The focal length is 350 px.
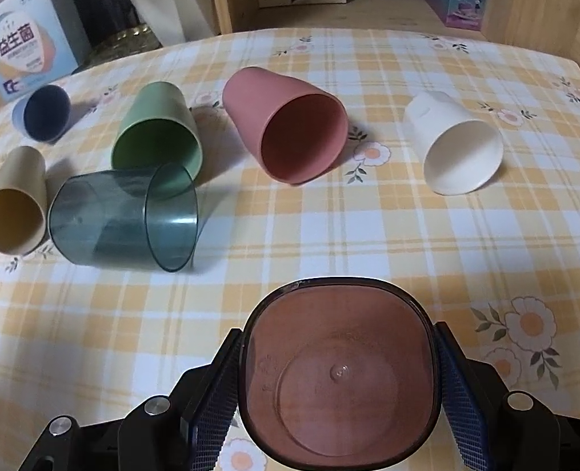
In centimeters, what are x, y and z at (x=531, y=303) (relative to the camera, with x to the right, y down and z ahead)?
(15.3, 4.3, 18.5)

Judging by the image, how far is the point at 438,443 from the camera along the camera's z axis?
14.9 cm

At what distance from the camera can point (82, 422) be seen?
17.5 centimetres

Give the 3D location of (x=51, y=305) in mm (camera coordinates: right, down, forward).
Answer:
(-190, 51, 228)

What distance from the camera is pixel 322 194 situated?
255 millimetres

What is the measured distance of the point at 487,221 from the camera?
0.738ft

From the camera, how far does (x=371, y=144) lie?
0.924ft

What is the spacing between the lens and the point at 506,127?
285 millimetres

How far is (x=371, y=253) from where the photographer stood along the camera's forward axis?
22.2 centimetres

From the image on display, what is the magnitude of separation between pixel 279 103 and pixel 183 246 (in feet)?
0.372

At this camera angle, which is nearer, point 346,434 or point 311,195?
point 346,434

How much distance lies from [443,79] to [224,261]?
30.5 cm

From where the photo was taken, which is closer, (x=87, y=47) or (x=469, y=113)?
(x=469, y=113)

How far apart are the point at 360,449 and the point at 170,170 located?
19.5 centimetres

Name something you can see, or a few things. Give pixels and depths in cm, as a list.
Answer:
- translucent brown cup (338, 378): 8.9 cm

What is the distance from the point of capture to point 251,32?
43.7 centimetres

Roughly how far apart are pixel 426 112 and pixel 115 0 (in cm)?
73.9
